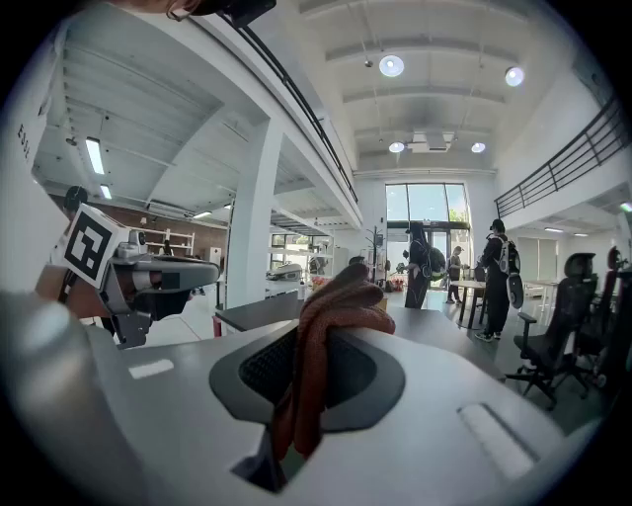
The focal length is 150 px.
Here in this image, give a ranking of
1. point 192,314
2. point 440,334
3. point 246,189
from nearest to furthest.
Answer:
point 440,334
point 246,189
point 192,314

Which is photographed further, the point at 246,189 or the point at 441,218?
the point at 441,218

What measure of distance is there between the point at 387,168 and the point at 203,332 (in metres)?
6.790

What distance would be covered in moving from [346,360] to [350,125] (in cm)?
583.2

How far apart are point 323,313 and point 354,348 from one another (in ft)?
0.090

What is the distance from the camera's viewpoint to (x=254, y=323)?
0.609 meters

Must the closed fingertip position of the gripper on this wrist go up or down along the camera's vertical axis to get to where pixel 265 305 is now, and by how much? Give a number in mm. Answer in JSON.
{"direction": "down", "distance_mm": 304}

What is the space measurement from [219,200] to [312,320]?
4.687 meters

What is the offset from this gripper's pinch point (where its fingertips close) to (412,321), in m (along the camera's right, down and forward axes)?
(0.584, 0.377, 0.633)

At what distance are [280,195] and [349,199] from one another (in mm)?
1700

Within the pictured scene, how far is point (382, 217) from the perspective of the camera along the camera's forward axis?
509.7 centimetres

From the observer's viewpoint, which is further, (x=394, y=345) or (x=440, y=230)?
(x=440, y=230)

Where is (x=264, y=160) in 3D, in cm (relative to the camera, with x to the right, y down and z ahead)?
(-41.3, -72.1, 106.8)

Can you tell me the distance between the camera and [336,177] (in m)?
2.657

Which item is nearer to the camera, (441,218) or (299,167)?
(299,167)

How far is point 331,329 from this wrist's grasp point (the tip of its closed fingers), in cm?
2.8

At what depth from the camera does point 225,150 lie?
6.125 ft

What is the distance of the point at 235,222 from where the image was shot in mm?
1084

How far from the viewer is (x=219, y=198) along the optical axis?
140.11 inches

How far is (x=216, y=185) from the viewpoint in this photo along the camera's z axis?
2879mm

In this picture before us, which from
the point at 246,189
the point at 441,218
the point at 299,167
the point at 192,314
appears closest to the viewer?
the point at 246,189

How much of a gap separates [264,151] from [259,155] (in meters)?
0.056

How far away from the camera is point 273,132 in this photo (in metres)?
1.110

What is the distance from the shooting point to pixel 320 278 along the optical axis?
111.3cm

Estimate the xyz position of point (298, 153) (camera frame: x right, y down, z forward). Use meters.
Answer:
(-0.199, -1.164, 1.621)

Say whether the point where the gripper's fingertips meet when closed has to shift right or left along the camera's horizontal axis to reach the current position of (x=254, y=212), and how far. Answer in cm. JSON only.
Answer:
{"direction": "left", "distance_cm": 44.0}

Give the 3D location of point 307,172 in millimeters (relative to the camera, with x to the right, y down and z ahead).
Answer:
(-111, -1135, 2047)
